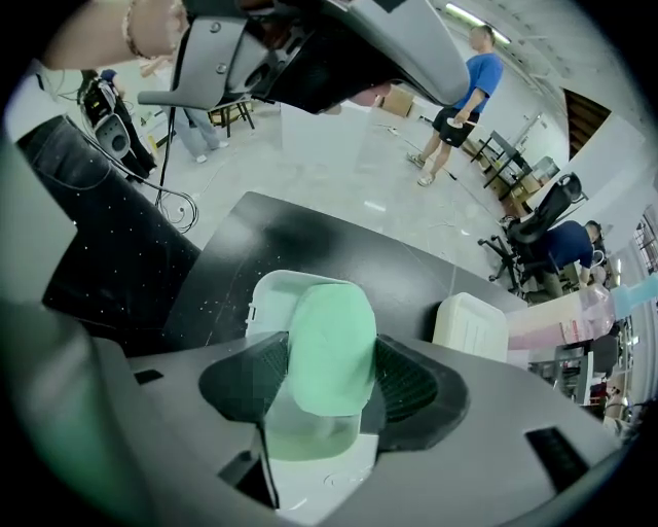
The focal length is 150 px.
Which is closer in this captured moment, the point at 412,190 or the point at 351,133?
the point at 351,133

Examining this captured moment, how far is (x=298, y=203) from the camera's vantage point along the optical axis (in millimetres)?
1132

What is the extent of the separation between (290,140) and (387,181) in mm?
995

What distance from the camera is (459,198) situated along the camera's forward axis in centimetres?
153.5

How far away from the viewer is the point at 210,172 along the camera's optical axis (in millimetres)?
1189

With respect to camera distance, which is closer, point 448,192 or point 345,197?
point 345,197

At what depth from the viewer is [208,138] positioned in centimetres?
121.3

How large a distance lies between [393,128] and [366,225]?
236.3 cm

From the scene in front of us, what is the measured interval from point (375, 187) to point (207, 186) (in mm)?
1546

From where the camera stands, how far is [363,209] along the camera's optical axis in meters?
1.188

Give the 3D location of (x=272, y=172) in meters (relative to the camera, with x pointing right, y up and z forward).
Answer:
(-0.534, 0.769, 1.251)

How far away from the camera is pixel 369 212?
3.880 ft

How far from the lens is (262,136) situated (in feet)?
4.930

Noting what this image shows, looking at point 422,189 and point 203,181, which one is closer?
point 203,181

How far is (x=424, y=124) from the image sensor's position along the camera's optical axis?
9.077 ft

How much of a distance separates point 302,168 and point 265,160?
40.4cm

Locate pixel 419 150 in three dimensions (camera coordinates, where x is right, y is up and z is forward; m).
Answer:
(1.328, 1.619, 1.898)

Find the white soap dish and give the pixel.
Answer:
(270, 294)
